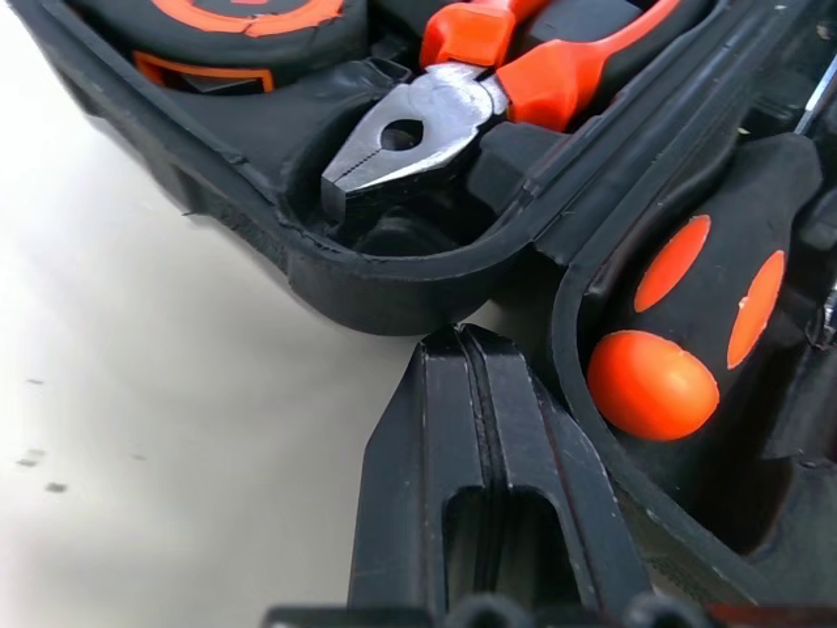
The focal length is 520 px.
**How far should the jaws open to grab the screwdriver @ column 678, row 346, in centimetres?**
2.3 cm

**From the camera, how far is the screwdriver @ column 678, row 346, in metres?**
Close to 0.088 m.

